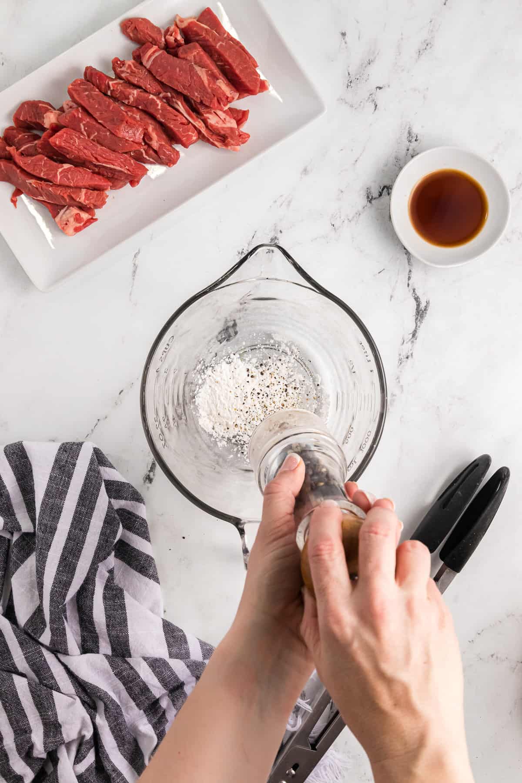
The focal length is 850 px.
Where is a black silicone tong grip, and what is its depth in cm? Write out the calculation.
Location: (475, 521)
Endpoints: (447, 567), (507, 468)
Span in pixels = sqrt((507 - 447)^2 + (567 - 468)^2) = 116 px
Physical span: about 9.7 cm
Distance from the camera = focal length * physical span / span in pixels = 850 * 9.7 / 116 = 71.1 cm
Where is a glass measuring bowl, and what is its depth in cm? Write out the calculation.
Location: (258, 329)
Endpoints: (162, 470), (338, 298)
Span in pixels = sqrt((338 - 162)^2 + (470 - 298)^2) = 246 px
Physical span: about 19.7 cm
Distance from the camera = focal length * physical span / span in pixels = 850 * 19.7 / 246 = 68.1 cm
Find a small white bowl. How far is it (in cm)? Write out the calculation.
Location: (474, 172)
Endpoints: (396, 232), (502, 179)
Span in pixels = sqrt((502 - 396)^2 + (232 - 179)^2) = 119 px
Physical span: about 10.3 cm
Distance from the camera = focal length * physical span / span in pixels = 850 * 10.3 / 119 = 73.6 cm
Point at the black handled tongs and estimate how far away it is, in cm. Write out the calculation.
Location: (462, 516)
Endpoints: (435, 581), (490, 457)
Span in pixels = sqrt((490 - 435)^2 + (581 - 457)^2) = 136 px
Physical span: about 11.4 cm
Distance from the camera = focal length * physical span / span in pixels = 850 * 11.4 / 136 = 71.2 cm
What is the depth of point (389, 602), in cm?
44.8
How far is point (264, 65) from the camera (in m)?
0.743
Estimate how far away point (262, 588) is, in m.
0.551
